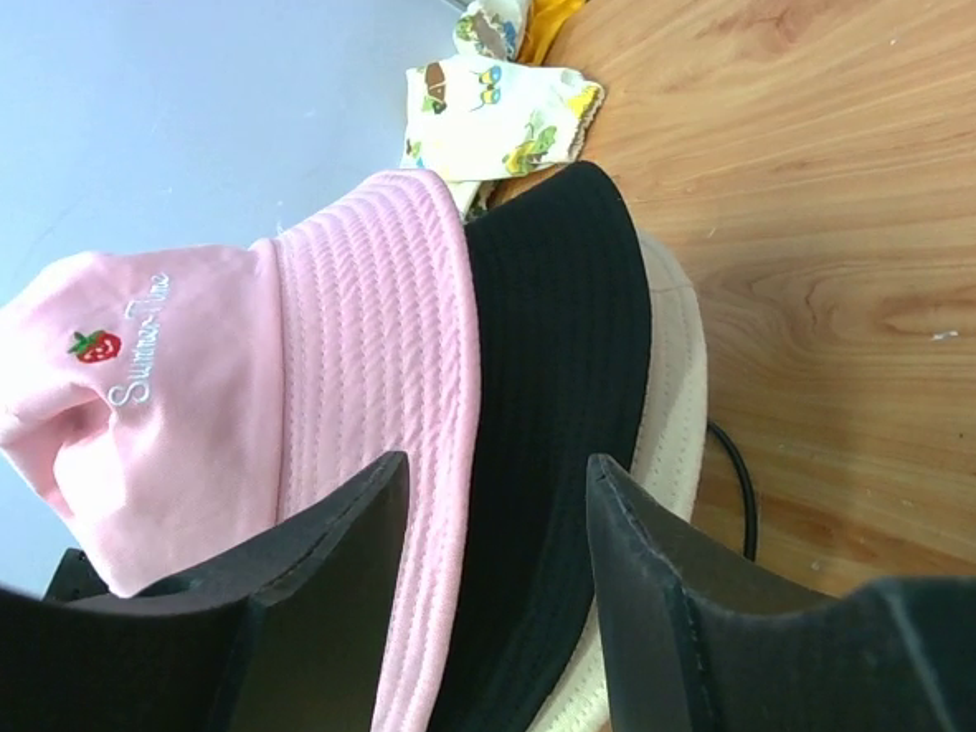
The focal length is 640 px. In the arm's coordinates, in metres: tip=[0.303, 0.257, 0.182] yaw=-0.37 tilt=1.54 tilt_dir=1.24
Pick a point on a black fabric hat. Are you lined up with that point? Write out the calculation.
Black fabric hat: pixel (555, 258)
Spot straight below the gripper: (910, 605)
Offset right in the image ≈ -0.011 m
Offset up in the image ≈ 0.101 m
Image right, in the arm's axes = (cos(yaw), sin(yaw)) = (cos(-0.37), sin(-0.37)) = (0.932, -0.362)
Image up, in the arm's axes = (-sin(yaw), cos(yaw)) = (0.362, 0.932)
Move = offset right × image right + offset up × image up = -0.011 × (0.932, -0.362) + 0.101 × (0.362, 0.932) = (0.026, 0.098) m
Target = tip + move = (0.303, 0.257) + (0.026, 0.098) = (0.329, 0.355) m
Length of the move = √(0.026² + 0.098²) = 0.101 m
Lined up (within 0.02 m)? 0.101 ≥ 0.02, so no
